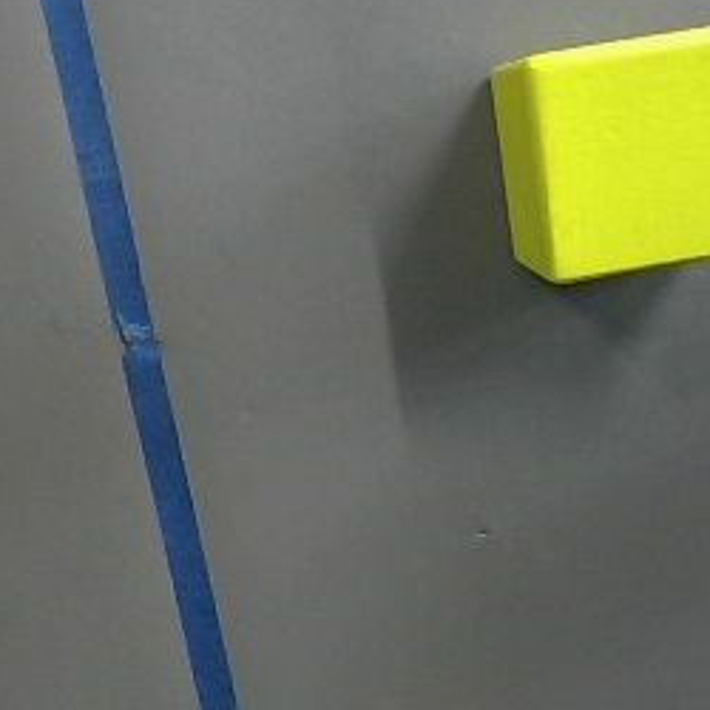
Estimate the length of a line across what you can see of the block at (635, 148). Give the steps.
Actual size ≈ 4.8 cm
Opposite edges: (618, 40), (654, 265)
Size in pixels = sqrt((654 - 618)^2 + (265 - 40)^2) = 228 px
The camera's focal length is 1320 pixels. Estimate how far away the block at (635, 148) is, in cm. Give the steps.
Distance from the camera = focal length * actual size / size in pixels = 1320 * 4.8 / 228 = 27.8 cm
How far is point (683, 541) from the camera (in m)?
0.344
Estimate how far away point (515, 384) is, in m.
0.336
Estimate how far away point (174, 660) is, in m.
0.344
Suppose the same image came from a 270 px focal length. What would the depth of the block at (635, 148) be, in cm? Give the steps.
Distance from the camera = focal length * actual size / size in pixels = 270 * 4.8 / 228 = 5.7 cm
